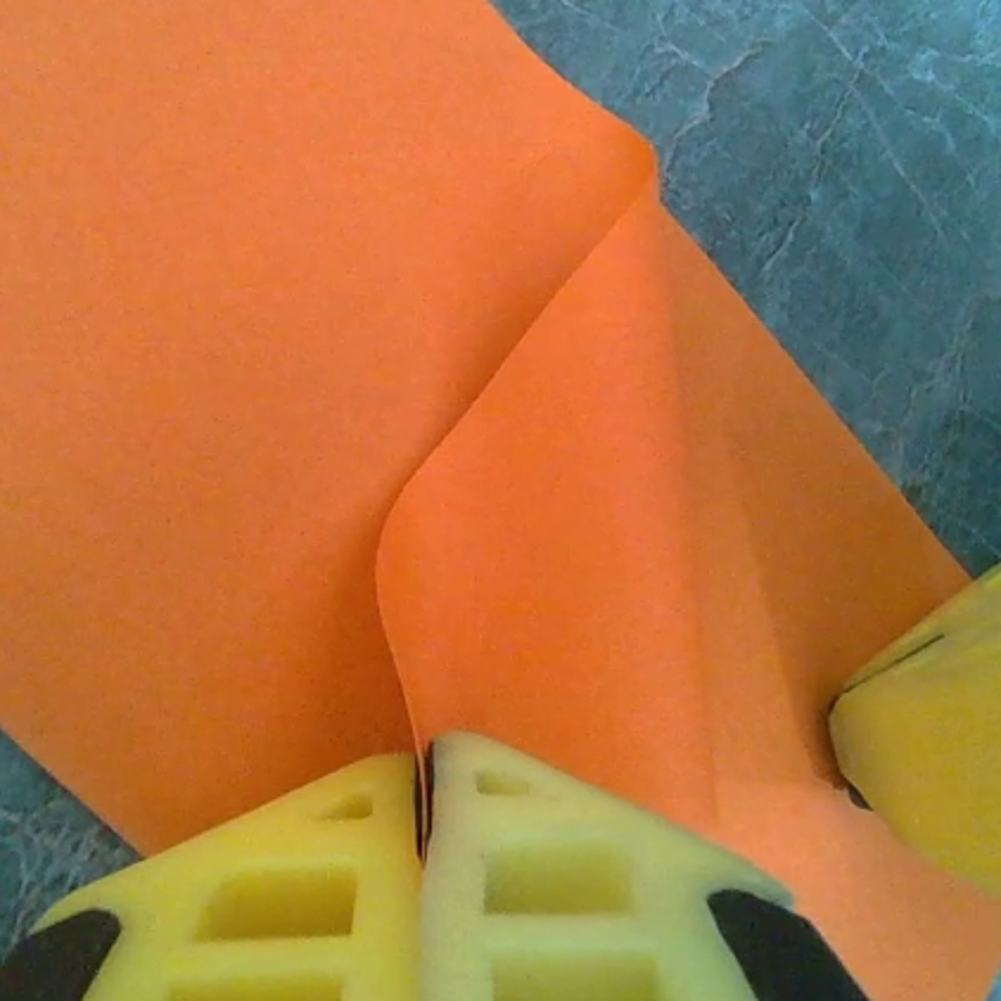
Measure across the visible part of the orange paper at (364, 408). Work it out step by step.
Real span: about 9.7 cm
Edge pixels: (45, 762), (621, 125)
Span in pixels = sqrt((621 - 45)^2 + (762 - 125)^2) = 859 px
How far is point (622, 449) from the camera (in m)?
0.110
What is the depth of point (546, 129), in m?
0.114
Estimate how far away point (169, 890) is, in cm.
6.5
